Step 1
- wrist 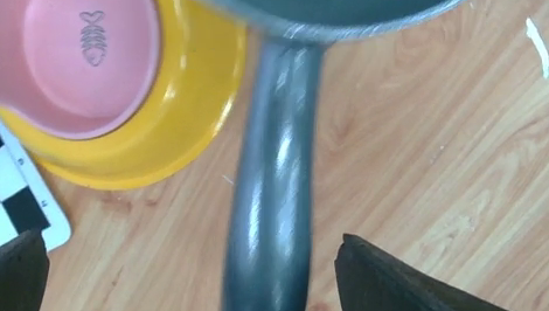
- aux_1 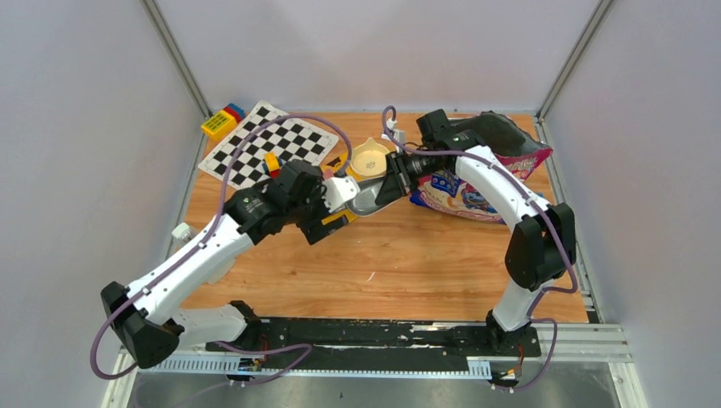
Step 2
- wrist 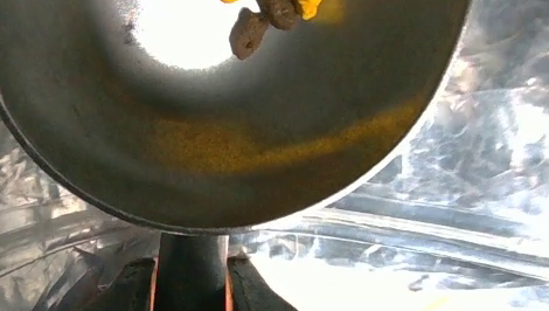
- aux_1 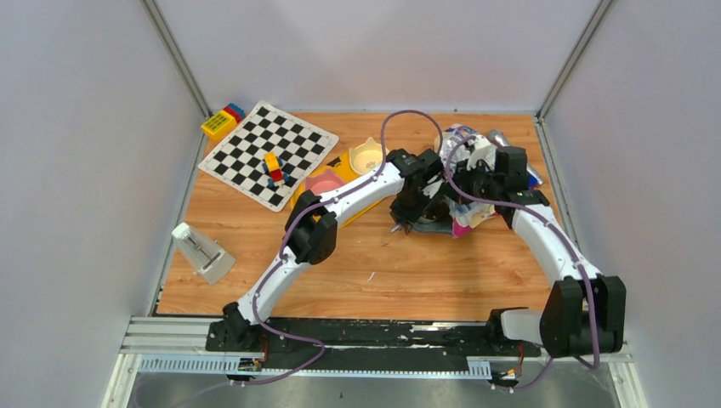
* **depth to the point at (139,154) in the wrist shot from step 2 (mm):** 123
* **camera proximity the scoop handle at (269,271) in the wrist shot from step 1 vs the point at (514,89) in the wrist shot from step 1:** scoop handle at (269,271) in the wrist shot from step 1
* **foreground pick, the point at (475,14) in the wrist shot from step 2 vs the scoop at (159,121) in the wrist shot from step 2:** scoop at (159,121) in the wrist shot from step 2
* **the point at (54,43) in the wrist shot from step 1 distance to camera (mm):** 342
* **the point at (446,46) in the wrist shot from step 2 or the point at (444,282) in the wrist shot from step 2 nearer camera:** point at (446,46) in the wrist shot from step 2
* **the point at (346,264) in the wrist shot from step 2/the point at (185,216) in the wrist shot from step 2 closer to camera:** point at (185,216) in the wrist shot from step 2
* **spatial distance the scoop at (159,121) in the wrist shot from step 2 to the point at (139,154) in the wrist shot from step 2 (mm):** 12
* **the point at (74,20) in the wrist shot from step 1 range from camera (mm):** 336
